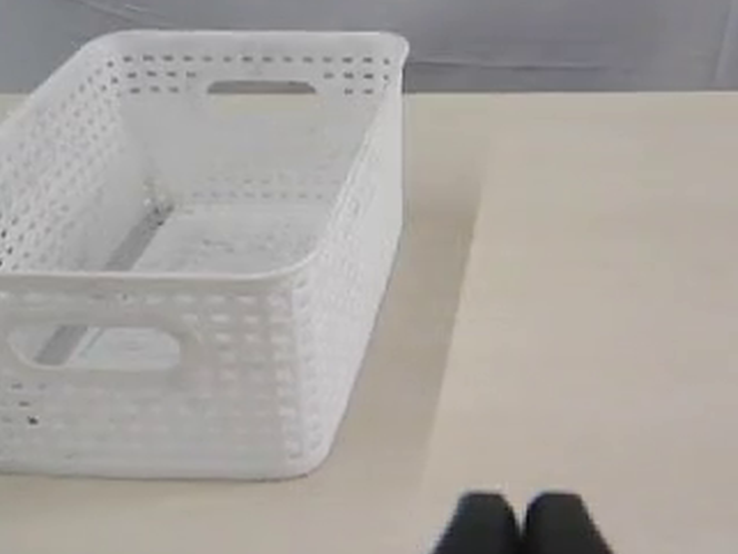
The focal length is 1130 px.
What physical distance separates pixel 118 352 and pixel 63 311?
0.368ft

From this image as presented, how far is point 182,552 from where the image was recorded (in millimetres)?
377

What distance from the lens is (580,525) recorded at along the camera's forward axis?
10.4cm

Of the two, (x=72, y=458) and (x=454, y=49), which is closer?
(x=72, y=458)

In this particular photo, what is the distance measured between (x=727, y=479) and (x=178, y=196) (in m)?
0.316

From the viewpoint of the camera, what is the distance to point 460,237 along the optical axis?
0.538 m

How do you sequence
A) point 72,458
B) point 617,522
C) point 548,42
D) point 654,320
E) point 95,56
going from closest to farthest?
1. point 617,522
2. point 72,458
3. point 654,320
4. point 95,56
5. point 548,42

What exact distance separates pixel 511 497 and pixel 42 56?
0.870m

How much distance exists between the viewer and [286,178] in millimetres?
568

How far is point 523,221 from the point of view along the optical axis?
54.6 centimetres

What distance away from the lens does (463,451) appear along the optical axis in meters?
0.405

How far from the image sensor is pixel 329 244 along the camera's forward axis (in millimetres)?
379

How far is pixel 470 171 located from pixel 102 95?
18.7 cm

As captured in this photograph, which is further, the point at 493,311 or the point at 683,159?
the point at 683,159

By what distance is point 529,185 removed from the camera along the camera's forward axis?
57.8cm

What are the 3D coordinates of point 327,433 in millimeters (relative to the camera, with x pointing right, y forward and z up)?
(-14, 403, -55)

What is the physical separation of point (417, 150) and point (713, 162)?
160 mm

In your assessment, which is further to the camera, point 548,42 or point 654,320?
point 548,42

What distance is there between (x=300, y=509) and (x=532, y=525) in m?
0.289

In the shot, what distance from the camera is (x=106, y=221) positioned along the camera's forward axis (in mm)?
540

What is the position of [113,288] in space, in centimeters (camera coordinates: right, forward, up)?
(-7.7, 35.7, -0.4)

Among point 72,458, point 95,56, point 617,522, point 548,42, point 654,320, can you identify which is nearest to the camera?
point 617,522

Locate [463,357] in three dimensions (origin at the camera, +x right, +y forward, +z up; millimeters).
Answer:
(38, 455, -33)
